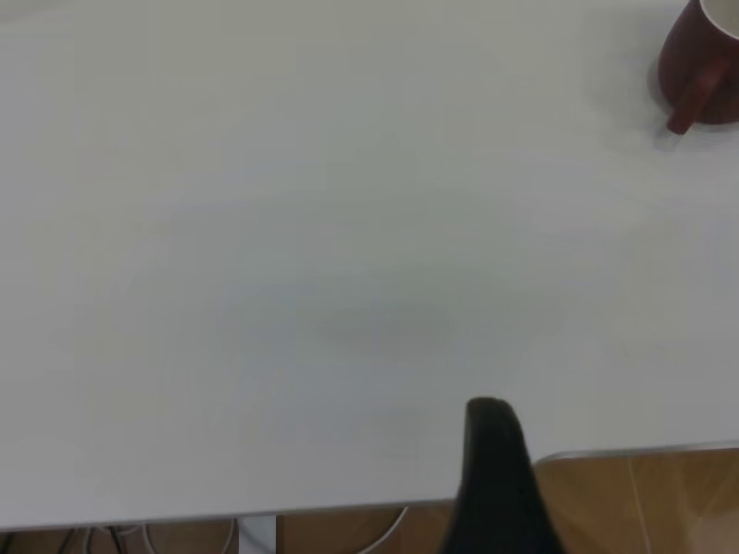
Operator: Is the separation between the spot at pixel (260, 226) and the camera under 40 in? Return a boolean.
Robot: True
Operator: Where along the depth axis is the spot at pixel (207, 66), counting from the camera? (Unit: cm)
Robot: 59.3 cm
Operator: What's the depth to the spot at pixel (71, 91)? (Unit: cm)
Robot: 58.5 cm
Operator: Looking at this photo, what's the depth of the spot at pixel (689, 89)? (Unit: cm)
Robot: 50.7 cm
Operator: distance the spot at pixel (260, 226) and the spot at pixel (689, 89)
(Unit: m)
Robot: 0.324 m
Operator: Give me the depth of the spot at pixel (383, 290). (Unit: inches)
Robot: 19.9 in
